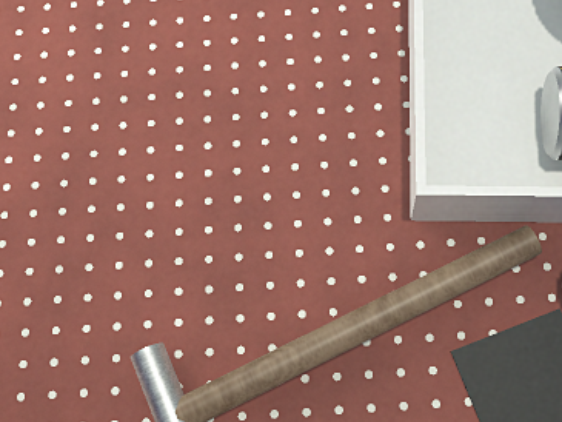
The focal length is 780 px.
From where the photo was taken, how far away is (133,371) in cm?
62.2

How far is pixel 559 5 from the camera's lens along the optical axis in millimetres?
662

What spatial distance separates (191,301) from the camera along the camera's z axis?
632 mm

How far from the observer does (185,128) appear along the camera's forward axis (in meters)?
0.67

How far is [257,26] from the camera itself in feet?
2.27

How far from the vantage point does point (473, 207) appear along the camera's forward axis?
58.3cm

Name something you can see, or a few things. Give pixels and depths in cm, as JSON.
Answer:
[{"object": "hammer", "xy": [304, 355], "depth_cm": 58.6}]

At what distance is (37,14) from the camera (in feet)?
2.35

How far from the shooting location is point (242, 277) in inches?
24.89
